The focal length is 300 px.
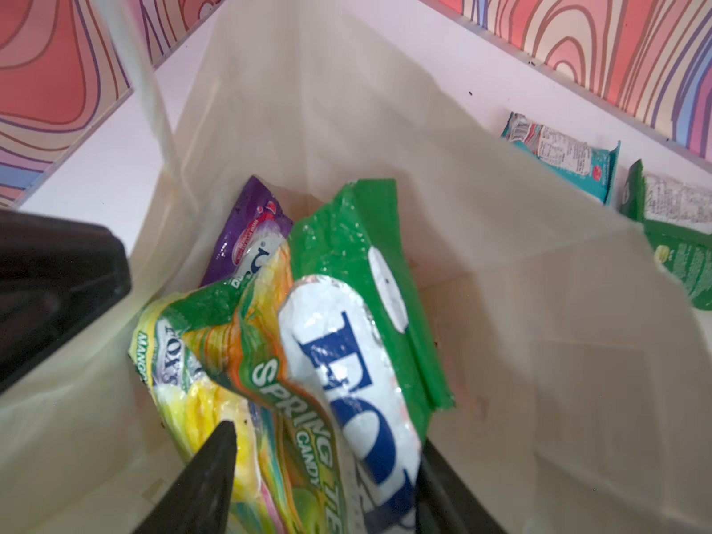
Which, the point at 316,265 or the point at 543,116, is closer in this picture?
the point at 316,265

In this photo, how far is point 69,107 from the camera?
0.361 m

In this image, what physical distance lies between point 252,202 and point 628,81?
0.524m

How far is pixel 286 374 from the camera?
0.268 ft

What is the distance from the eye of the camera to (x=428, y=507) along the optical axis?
0.077 metres

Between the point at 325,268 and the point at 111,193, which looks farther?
the point at 111,193

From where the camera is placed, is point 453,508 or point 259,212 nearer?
point 453,508

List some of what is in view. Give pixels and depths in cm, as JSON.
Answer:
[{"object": "yellow-green packet", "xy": [177, 366], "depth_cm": 11.3}, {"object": "purple packet", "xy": [252, 225], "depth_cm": 15.2}]

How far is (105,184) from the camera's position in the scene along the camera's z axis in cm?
32.8

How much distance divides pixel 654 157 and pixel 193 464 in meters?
0.557

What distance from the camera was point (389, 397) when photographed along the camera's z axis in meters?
0.071

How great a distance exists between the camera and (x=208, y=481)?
0.217ft

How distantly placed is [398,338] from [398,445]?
0.074 feet

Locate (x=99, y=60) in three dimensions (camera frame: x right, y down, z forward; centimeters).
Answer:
(-35.4, -26.7, 36.4)

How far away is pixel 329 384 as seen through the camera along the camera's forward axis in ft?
0.239

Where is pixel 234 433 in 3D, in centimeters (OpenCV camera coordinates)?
(-3.9, 4.9, 9.0)

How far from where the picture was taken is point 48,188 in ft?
1.047

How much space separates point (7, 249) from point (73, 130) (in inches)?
19.94
